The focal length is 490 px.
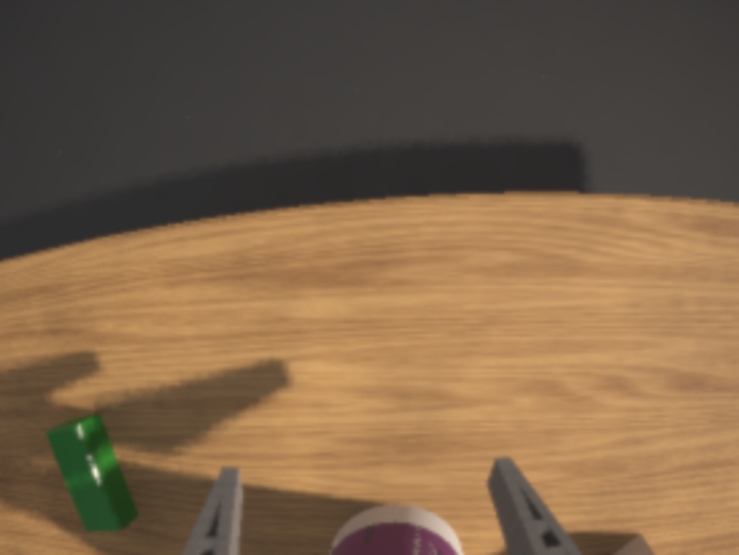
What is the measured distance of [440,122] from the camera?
88.9cm

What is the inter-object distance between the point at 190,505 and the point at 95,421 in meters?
0.062

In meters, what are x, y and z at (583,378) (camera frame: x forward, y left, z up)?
(0.183, -0.089, -0.037)

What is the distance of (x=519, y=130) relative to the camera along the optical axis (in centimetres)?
87.6

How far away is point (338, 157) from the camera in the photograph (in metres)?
0.909

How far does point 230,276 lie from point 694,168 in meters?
1.005

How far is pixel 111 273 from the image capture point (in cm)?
20.0

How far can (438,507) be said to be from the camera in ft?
0.626

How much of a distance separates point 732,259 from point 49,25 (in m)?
1.393

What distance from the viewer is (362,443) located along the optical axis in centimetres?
19.3

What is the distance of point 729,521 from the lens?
177 mm

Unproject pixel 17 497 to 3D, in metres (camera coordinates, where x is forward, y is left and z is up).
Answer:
(0.214, 0.211, -0.126)

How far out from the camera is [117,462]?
20.2cm

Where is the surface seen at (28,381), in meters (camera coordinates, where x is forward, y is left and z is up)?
(0.208, 0.180, -0.049)

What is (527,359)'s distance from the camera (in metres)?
0.185
